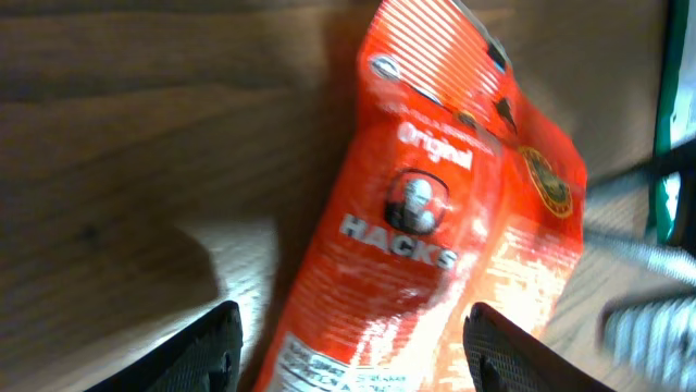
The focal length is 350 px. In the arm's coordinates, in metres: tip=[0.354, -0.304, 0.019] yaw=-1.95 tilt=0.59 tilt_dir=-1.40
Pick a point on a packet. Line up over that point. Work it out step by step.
Packet: at (448, 233)
Where the gripper would land: (347, 321)
Error right in the picture ~ 0.027 m
Error up in the picture ~ 0.022 m
Picture right, in the arm's axes = (cos(yaw), sin(yaw)) = (cos(-1.95), sin(-1.95)) = (-0.370, -0.929)
Picture up, in the arm's axes = (-sin(yaw), cos(yaw)) = (0.929, -0.370)
Move = error right * picture right + error up * picture up = 0.027 * (-0.370, -0.929) + 0.022 * (0.929, -0.370) = (0.010, -0.033) m
New position = tip + move = (0.354, -0.304) + (0.010, -0.033) = (0.364, -0.337) m
Distance to move = sqrt(0.010**2 + (-0.033)**2) = 0.034 m
Lined up already (within 0.02 m)? 0.034 >= 0.02, so no
